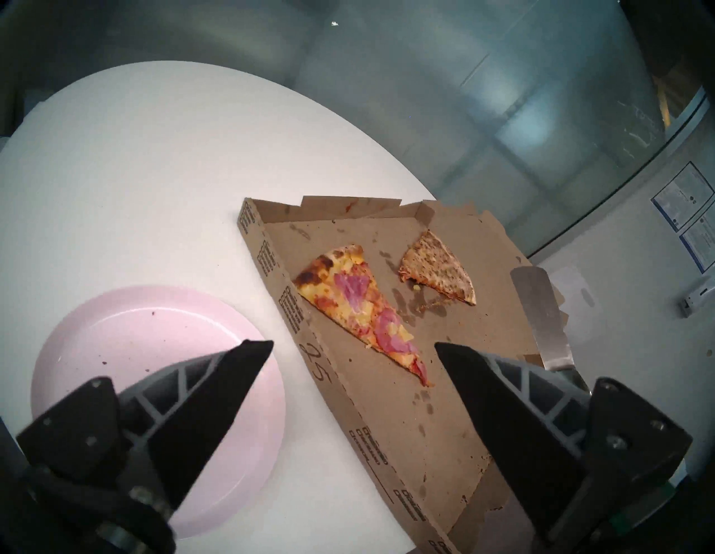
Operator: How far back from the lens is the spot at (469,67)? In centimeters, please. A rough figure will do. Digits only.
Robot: 76
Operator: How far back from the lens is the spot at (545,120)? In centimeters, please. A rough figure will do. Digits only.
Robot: 95
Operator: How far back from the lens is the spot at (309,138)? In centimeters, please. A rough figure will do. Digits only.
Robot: 55
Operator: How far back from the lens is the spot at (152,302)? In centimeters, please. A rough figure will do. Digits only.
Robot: 21
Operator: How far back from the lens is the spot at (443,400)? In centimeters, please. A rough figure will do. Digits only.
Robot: 34
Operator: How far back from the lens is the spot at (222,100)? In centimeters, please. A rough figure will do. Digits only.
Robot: 45
